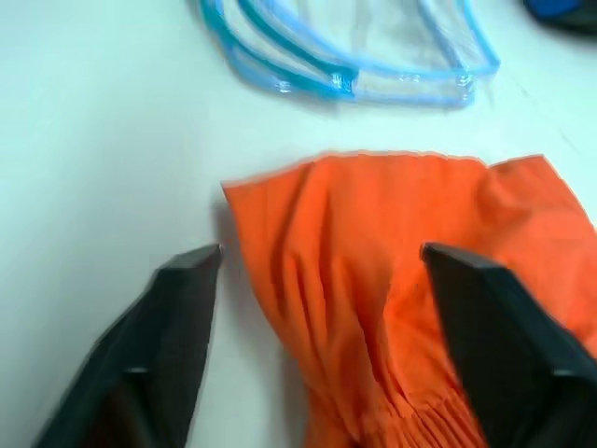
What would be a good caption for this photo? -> A gripper reaches toward gathered orange fabric on a pale surface, with a clear, blue-edged item nearby.
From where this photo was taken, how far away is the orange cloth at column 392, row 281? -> 118 mm
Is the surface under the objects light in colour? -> Yes, it is.
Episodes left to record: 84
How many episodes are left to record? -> 84 episodes
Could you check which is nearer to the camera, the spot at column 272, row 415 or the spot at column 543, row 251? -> The spot at column 272, row 415
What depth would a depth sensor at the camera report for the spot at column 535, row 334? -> 62 mm
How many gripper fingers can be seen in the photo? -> There are two gripper fingers in view.
